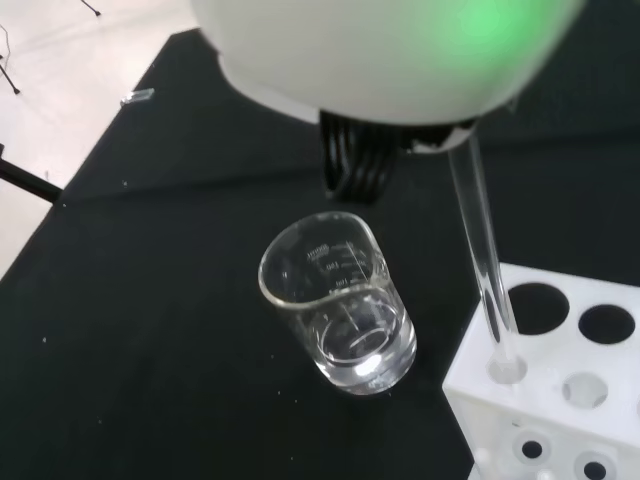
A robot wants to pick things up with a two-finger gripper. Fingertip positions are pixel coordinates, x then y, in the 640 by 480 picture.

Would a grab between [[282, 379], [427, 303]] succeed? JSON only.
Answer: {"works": false, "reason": "slips"}

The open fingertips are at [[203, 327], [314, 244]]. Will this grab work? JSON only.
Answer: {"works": false, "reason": "slips"}

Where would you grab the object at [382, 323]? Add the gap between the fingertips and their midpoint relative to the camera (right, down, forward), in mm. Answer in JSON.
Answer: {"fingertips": [[270, 335], [403, 257]], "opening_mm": 89, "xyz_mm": [9, 32, 351]}

